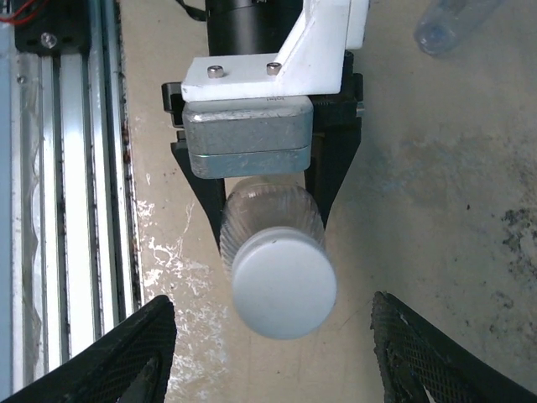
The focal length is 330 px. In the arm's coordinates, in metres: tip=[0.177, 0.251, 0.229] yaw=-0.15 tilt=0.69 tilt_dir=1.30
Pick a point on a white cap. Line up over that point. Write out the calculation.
White cap: at (283, 285)
Spot straight below the gripper: (267, 303)
Gap right in the picture ≈ 0.005 m
Gap up in the picture ≈ 0.006 m
Picture right, in the arm's axes = (cos(yaw), sin(yaw)) = (cos(-0.15), sin(-0.15)) = (0.989, -0.149)
Picture up, in the arm's axes = (-sin(yaw), cos(yaw)) = (0.149, 0.989)
Move = gap right × picture right + gap up × picture up = 0.005 × (0.989, -0.149) + 0.006 × (0.149, 0.989) = (0.006, 0.005) m
Target = tip + move = (0.177, 0.251) + (0.006, 0.005) = (0.183, 0.256) m
Distance to move = √(0.006² + 0.005²) = 0.008 m
Already lined up (within 0.02 m)? 0.008 < 0.02, so yes
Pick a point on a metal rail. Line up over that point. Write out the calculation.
Metal rail: at (75, 210)
Spot straight below the gripper: (267, 303)
Gap right in the picture ≈ -0.171 m
Gap up in the picture ≈ 0.065 m
Picture right, in the arm's axes = (cos(yaw), sin(yaw)) = (cos(-0.15), sin(-0.15)) = (0.989, -0.149)
Picture up, in the arm's axes = (-sin(yaw), cos(yaw)) = (0.149, 0.989)
Move = gap right × picture right + gap up × picture up = -0.171 × (0.989, -0.149) + 0.065 × (0.149, 0.989) = (-0.159, 0.090) m
Target = tip + move = (0.177, 0.251) + (-0.159, 0.090) = (0.018, 0.341) m
Distance to move = √((-0.159)² + 0.090²) = 0.183 m
Already lined up (within 0.02 m)? 0.183 ≥ 0.02, so no
